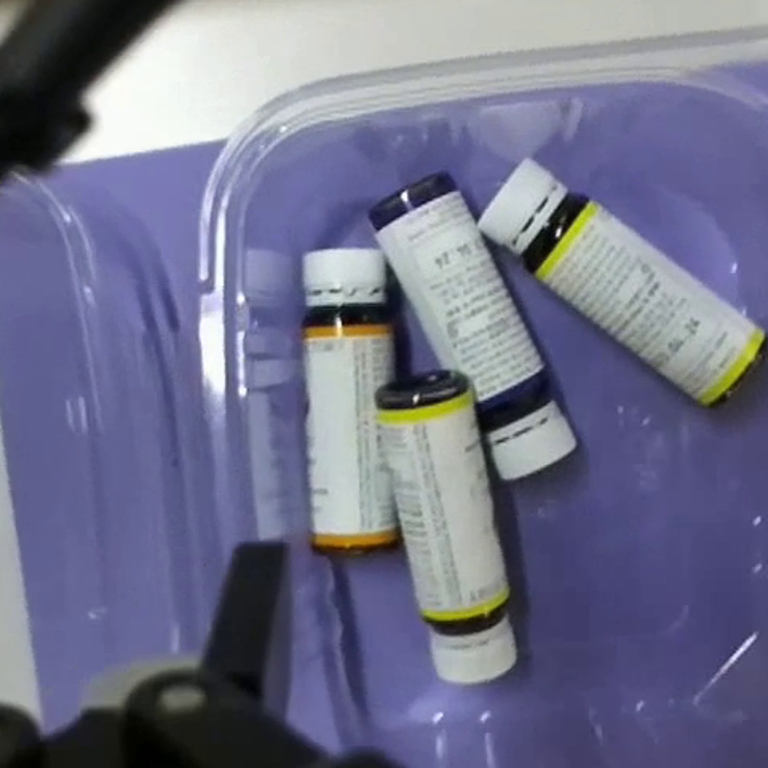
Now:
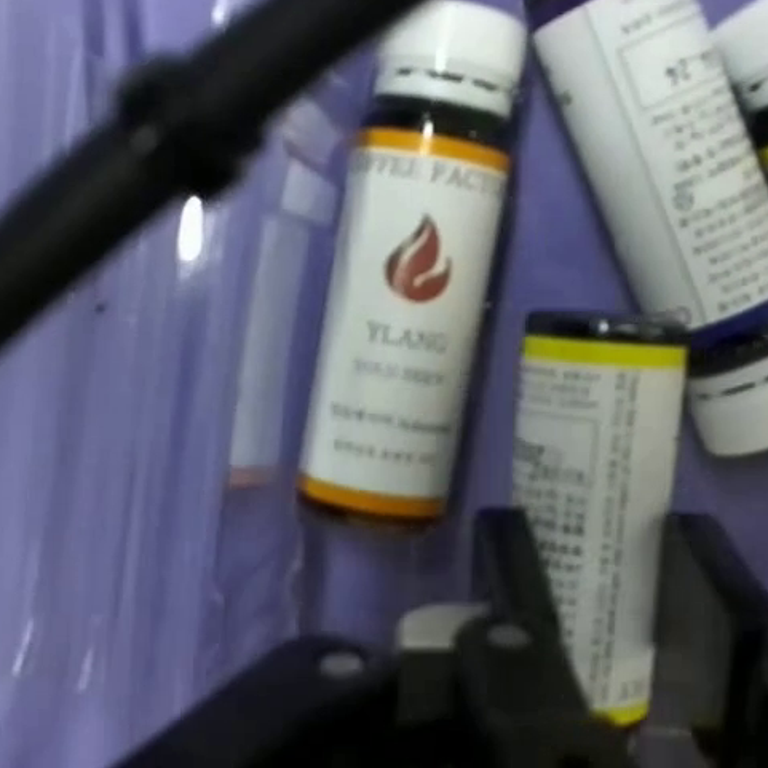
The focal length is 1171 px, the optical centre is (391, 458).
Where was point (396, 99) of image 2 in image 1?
[318, 309]
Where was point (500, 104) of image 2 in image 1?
[375, 297]
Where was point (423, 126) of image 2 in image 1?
[335, 321]
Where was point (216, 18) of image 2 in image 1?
[211, 283]
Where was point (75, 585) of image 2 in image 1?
[208, 628]
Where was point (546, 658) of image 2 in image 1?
on the gripper
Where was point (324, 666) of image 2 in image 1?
on the gripper
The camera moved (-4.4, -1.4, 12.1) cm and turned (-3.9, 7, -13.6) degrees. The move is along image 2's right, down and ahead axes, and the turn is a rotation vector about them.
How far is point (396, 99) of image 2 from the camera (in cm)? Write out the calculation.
In image 1: (318, 309)
Lens distortion: small
Corrected for the turn = (318, 309) rotated by (3.9, -7, 13.6) degrees = (220, 195)
Parallax in x = 220 - 396 = -176 px
Pixels from centre = 220 - 391 = -171 px
Depth = (focal length · move right - pixels from centre · move ahead) / parallax = (1171 · (-4.4) - (-171) · 12.1) / (-176) = (-5152.4 - (-2069.1)) / (-176) = -3083.3 / (-176) = 17.5 cm
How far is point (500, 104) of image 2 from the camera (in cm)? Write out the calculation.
In image 1: (375, 297)
Lens distortion: small
Corrected for the turn = (375, 297) rotated by (3.9, -7, 13.6) degrees = (280, 198)
Parallax in x = 280 - 500 = -220 px
Pixels from centre = 280 - 391 = -111 px
Depth = (focal length · move right - pixels from centre · move ahead) / parallax = (1171 · (-4.4) - (-111) · 12.1) / (-220) = (-5152.4 - (-1343.1)) / (-220) = -3809.3 / (-220) = 17.3 cm
